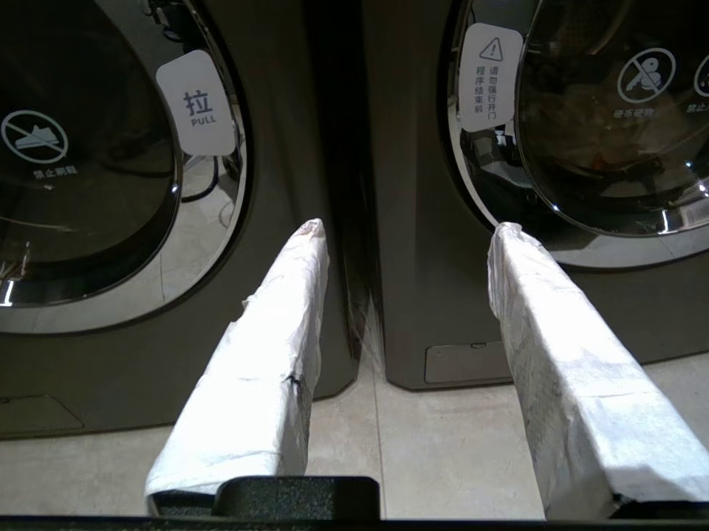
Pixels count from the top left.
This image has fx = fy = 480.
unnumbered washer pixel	(77, 185)
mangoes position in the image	not visible
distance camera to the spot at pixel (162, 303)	0.605 m
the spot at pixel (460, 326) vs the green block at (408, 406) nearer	green block not visible
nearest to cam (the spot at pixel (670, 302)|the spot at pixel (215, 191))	the spot at pixel (215, 191)
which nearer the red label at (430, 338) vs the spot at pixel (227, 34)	no red label visible
